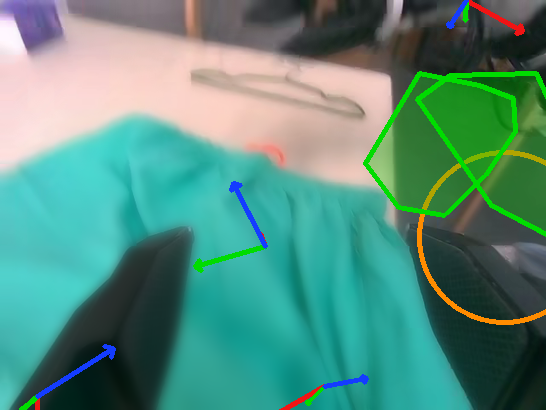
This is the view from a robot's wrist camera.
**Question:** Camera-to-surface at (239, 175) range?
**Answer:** approximately 0.291 m

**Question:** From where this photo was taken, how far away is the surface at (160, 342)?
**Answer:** approximately 0.075 m

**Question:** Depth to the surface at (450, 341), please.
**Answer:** approximately 0.080 m

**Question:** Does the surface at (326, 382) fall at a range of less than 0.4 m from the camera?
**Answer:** yep

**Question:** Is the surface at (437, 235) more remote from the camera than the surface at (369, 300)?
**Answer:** nope

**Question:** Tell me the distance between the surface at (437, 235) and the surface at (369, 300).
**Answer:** approximately 0.143 m

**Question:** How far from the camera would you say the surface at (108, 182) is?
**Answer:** approximately 0.287 m

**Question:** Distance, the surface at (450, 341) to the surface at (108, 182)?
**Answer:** approximately 0.282 m

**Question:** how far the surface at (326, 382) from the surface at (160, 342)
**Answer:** approximately 0.142 m

